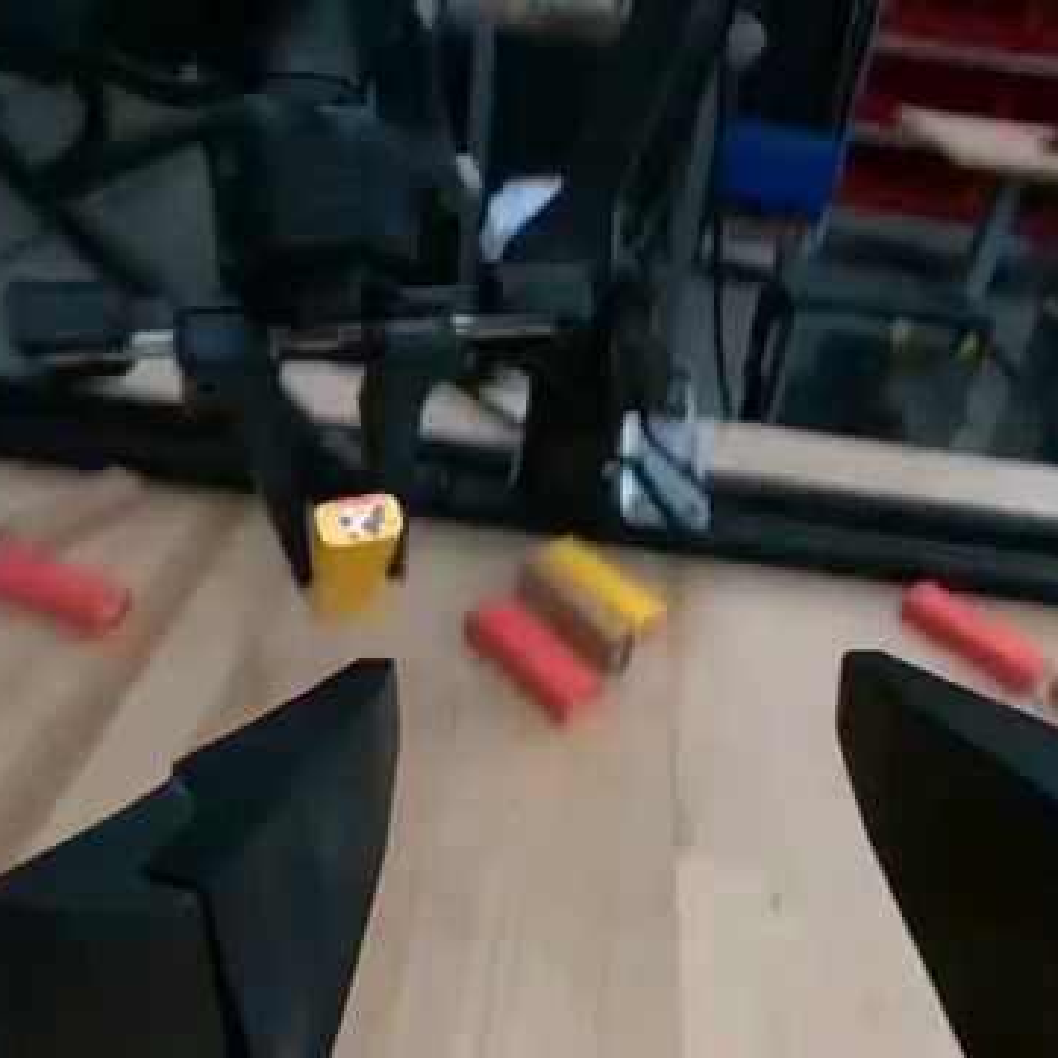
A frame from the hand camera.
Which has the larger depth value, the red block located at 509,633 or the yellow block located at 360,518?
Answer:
red block
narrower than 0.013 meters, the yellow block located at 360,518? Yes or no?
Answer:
no
